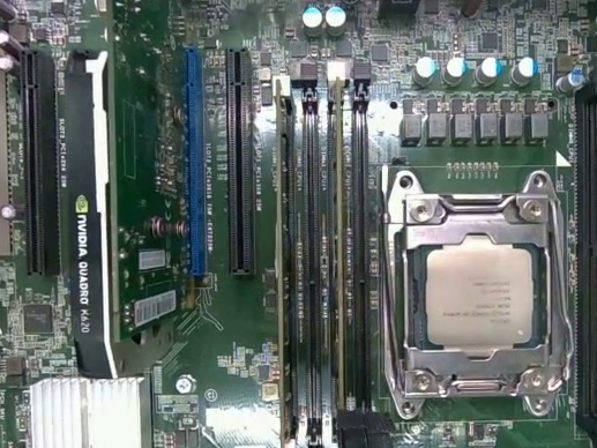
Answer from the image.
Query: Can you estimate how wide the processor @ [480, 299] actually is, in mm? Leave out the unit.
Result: 44
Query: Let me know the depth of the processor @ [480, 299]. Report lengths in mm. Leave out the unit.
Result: 184
